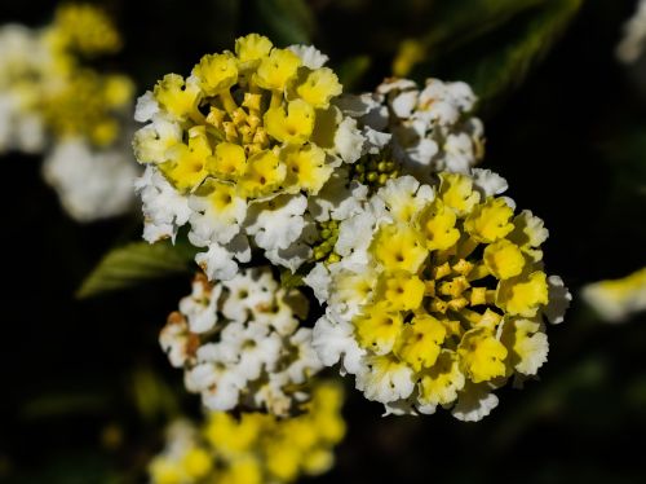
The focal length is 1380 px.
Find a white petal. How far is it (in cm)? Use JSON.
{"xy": [336, 344], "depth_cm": 16.1}
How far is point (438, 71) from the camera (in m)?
0.20
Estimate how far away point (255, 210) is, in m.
0.16
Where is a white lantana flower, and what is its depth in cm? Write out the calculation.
Pixel: (437, 294)
Edges: (354, 374), (527, 211)
Size in the image = sqrt((527 - 354)^2 + (374 - 211)^2) = 238 px
True size: about 2.7 cm
Depth = focal length * true size / size in the image = 1380 * 2.7 / 238 = 15.7 cm
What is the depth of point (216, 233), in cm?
15.8
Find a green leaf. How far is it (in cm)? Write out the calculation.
Pixel: (136, 267)
Edges: (78, 290), (193, 249)
Size in the image = sqrt((193 - 78)^2 + (290 - 249)^2) = 122 px
True size: about 1.6 cm
Depth = focal length * true size / size in the image = 1380 * 1.6 / 122 = 18.1 cm
